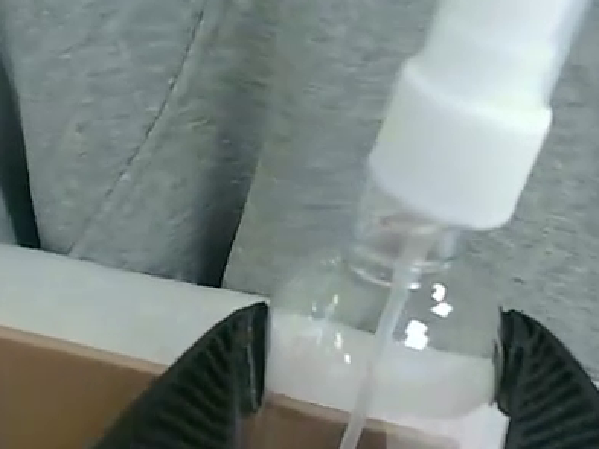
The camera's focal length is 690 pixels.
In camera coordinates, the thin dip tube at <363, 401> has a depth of 124 mm.
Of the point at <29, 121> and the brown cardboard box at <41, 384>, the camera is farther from the point at <29, 121>.
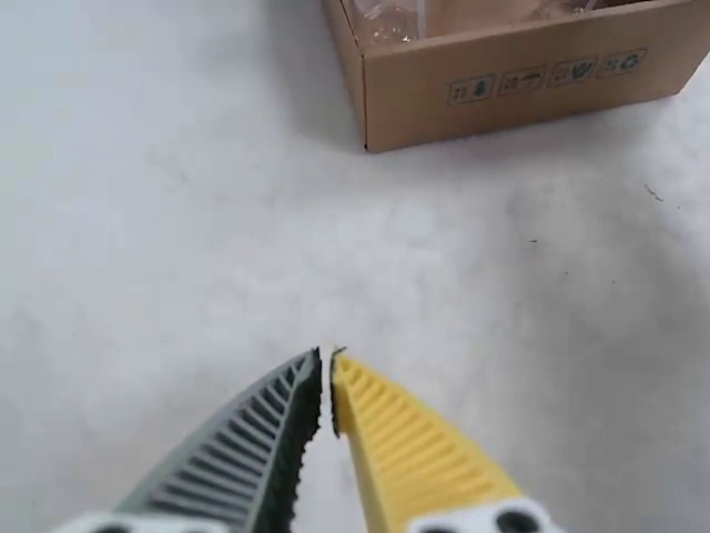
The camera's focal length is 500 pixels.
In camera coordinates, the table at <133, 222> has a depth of 224 mm.
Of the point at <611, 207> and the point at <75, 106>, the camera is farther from the point at <75, 106>.
